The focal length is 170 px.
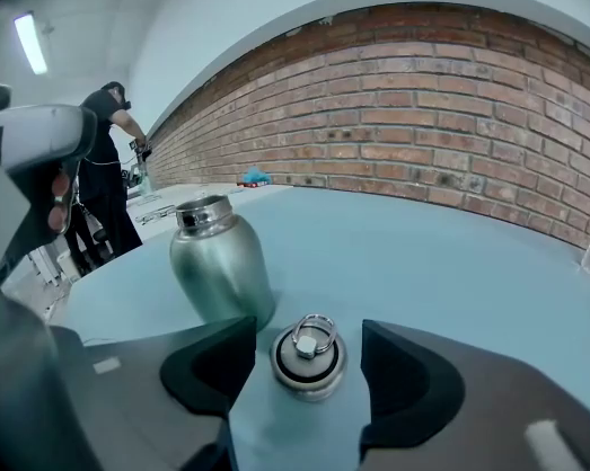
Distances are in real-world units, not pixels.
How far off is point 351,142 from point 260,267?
0.545m

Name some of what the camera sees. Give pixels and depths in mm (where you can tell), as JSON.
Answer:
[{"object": "table", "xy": [481, 286]}, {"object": "bottle", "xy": [216, 259], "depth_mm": 109}, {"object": "lid", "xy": [307, 356]}]

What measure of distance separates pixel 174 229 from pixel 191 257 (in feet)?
1.196

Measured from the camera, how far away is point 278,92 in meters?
0.586

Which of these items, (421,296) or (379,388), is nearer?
(379,388)

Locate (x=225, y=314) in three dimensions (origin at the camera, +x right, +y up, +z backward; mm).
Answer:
(-59, -65, -128)

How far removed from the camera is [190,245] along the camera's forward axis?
0.103 metres

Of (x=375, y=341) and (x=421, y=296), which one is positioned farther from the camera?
(x=421, y=296)

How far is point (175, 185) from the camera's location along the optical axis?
63.49 inches

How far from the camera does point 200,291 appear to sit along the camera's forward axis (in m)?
0.115

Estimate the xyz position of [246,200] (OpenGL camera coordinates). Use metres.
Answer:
(-0.167, 0.122, -0.572)

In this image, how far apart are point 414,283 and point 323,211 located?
0.285 m

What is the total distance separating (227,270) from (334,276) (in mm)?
140

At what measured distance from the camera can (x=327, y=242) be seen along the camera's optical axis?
0.284 metres

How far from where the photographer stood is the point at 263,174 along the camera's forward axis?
793 millimetres

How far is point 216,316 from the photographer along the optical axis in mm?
128

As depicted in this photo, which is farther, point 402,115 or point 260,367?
point 402,115

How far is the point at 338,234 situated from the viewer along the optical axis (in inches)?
11.98
